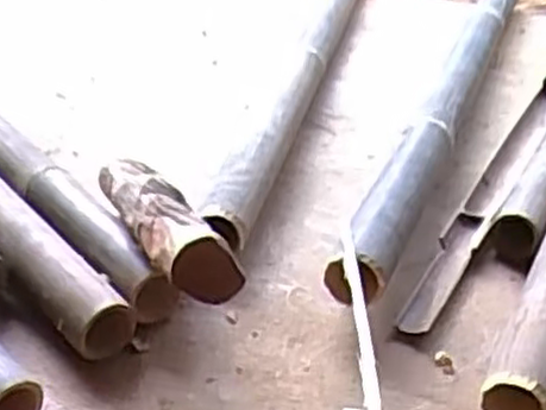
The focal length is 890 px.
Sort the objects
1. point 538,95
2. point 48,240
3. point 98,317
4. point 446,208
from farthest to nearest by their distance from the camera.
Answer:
point 538,95
point 446,208
point 48,240
point 98,317

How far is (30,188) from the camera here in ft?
3.04

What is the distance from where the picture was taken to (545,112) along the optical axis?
1.25 meters

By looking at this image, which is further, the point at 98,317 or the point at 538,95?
the point at 538,95

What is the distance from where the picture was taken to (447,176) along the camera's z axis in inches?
42.41

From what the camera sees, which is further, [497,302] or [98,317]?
[497,302]

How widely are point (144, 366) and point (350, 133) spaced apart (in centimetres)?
51.2

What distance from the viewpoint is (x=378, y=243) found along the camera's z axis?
857mm

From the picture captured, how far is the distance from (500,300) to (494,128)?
0.38 m

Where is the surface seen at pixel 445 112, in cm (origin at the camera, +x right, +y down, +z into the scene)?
(22.0, -11.8, 112.6)

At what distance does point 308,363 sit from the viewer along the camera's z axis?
822 millimetres

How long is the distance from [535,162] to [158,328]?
528mm

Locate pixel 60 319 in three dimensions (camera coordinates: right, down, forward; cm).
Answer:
(-18.8, 10.1, 78.4)

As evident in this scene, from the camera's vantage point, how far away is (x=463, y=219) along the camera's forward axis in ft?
3.31

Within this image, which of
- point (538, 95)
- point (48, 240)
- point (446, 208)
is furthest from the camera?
point (538, 95)

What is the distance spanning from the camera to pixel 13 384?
0.69 metres

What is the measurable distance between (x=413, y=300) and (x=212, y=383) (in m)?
0.24

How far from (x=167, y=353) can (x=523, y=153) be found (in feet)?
1.84

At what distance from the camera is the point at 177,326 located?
0.85 metres

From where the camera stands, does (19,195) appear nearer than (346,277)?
No

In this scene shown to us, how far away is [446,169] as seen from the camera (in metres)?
1.08

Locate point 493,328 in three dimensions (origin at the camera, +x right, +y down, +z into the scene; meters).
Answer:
(0.225, 0.126, 0.901)

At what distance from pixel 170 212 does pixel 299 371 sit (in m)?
0.19
